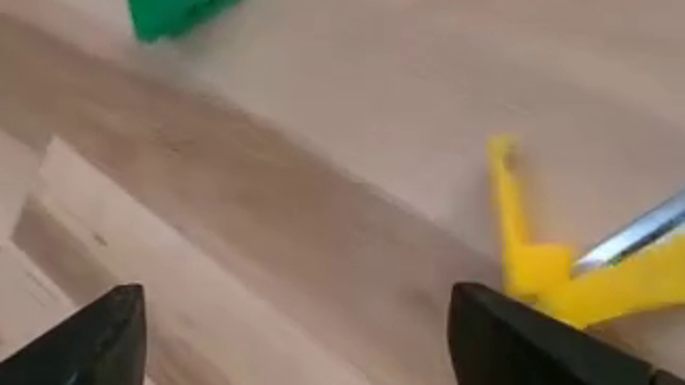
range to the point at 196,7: 0.20m
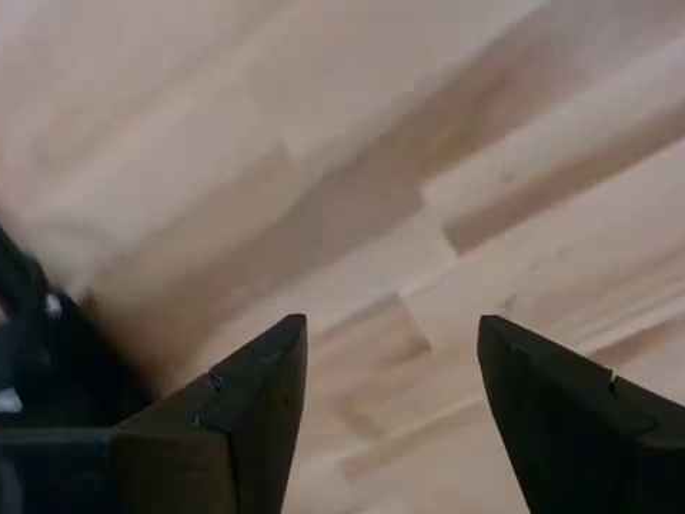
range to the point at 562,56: 0.21m
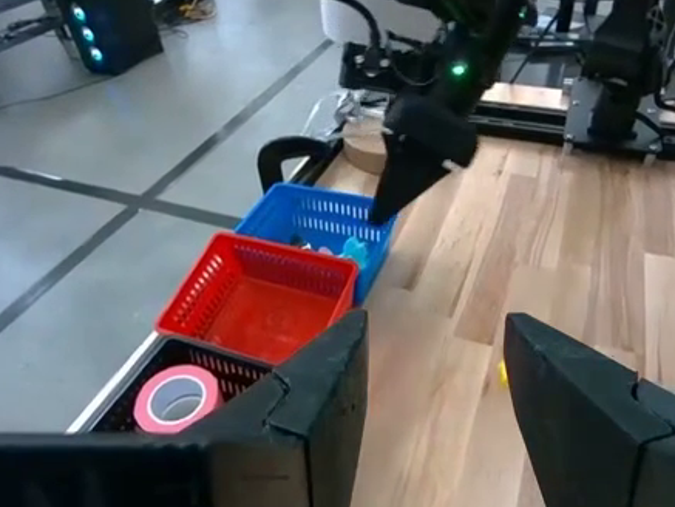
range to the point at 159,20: 4.10m
